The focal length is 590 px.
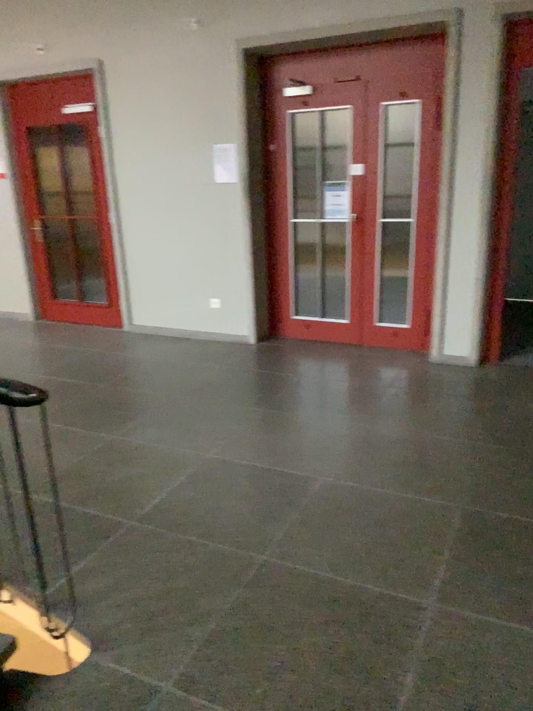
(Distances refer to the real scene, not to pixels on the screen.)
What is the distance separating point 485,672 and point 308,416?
2.04m

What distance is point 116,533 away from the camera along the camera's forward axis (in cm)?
259

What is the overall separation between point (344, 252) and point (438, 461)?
7.77 feet

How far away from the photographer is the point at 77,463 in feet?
10.6

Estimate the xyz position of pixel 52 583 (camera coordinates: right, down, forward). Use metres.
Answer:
(-0.84, 0.93, 2.31)

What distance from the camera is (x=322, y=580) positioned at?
2.24 metres

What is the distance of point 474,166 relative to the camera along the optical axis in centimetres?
418

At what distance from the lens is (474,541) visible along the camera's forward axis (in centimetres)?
243

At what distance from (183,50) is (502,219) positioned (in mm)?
2861

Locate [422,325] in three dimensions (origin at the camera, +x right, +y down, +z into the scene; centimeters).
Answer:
(129, -19, 482)

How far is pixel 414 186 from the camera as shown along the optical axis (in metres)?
4.57

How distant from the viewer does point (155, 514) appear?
2.73 m

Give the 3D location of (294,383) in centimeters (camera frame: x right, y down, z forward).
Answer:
(21, 26, 430)

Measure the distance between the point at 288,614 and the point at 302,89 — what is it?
13.3 feet

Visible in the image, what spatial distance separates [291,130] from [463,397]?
103 inches

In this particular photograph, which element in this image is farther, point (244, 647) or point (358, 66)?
point (358, 66)

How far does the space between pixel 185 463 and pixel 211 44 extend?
3379 millimetres

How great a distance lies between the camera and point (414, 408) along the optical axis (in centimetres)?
379

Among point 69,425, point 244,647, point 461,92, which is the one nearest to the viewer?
point 244,647

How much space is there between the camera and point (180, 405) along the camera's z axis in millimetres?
3959

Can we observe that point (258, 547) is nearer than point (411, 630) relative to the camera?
No

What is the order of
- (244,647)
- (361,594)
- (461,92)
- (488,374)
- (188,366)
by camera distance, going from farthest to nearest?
(188,366)
(488,374)
(461,92)
(361,594)
(244,647)

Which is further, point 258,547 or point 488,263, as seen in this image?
point 488,263
